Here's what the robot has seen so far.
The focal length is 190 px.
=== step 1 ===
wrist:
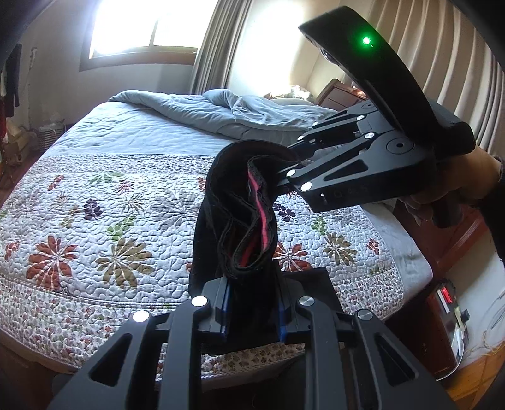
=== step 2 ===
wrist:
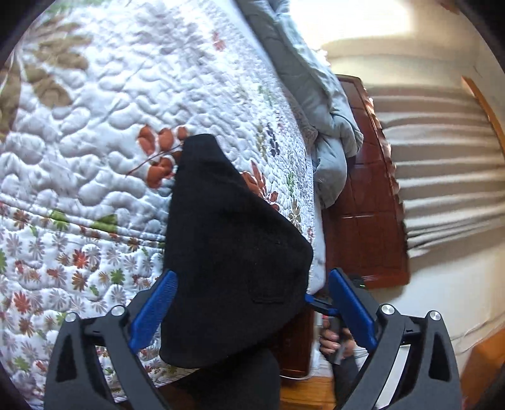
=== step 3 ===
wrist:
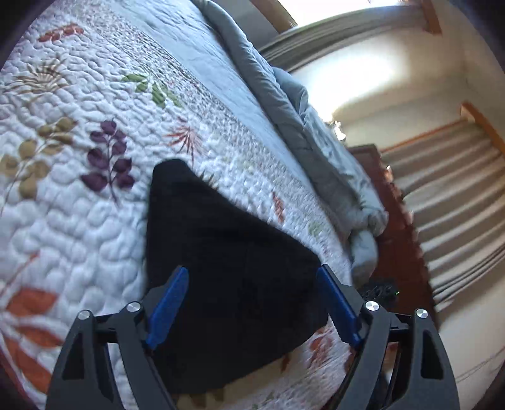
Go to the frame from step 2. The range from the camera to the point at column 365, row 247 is 1041 mm.
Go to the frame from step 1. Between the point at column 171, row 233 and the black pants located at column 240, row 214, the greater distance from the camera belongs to the point at column 171, row 233.
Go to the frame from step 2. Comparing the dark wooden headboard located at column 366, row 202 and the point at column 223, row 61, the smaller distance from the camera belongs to the point at column 223, row 61.
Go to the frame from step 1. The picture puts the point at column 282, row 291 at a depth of 88 mm.
